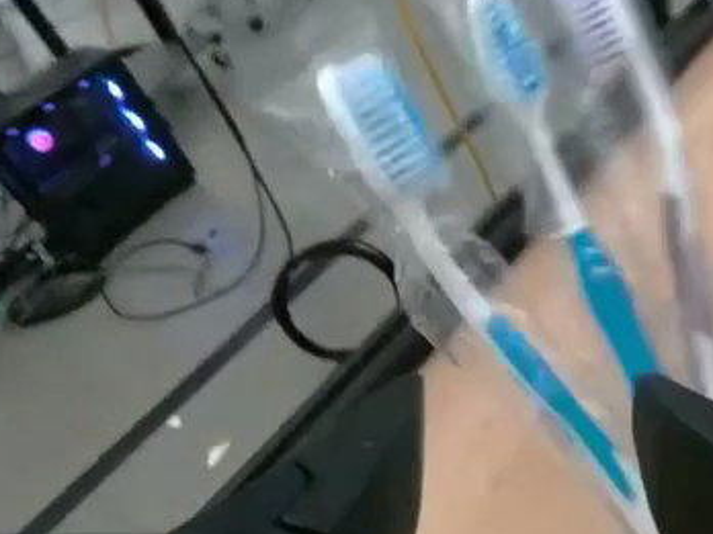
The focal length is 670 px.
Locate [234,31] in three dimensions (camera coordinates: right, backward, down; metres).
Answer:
(-0.570, -3.344, -1.133)

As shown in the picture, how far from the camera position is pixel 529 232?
31.9cm

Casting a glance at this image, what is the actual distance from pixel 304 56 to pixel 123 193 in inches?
39.19

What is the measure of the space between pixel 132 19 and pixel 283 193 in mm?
1712

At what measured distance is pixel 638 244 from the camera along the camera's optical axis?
0.968ft

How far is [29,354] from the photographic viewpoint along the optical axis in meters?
1.990

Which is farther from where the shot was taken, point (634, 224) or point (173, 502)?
point (173, 502)

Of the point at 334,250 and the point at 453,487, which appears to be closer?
the point at 453,487

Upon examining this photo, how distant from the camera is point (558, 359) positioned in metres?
0.267

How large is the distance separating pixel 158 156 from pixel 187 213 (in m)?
0.235

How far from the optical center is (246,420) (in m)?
1.483

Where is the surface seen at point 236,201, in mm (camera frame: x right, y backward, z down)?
(-366, -2184, -206)

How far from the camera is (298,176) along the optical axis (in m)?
2.153

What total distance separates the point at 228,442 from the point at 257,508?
1.455m

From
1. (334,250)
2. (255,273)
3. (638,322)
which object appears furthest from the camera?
(255,273)

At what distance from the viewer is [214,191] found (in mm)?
2285

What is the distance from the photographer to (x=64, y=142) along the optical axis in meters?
2.148

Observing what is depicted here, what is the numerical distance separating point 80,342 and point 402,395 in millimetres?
1995

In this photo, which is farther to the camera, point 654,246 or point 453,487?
point 654,246

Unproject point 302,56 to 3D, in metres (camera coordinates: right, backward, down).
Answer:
(-0.214, -2.846, -0.877)

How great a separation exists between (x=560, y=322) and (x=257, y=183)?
2.007 meters

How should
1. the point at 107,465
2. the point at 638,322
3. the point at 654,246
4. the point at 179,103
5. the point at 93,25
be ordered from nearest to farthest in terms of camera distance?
the point at 638,322 → the point at 654,246 → the point at 107,465 → the point at 179,103 → the point at 93,25

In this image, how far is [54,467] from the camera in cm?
161.2
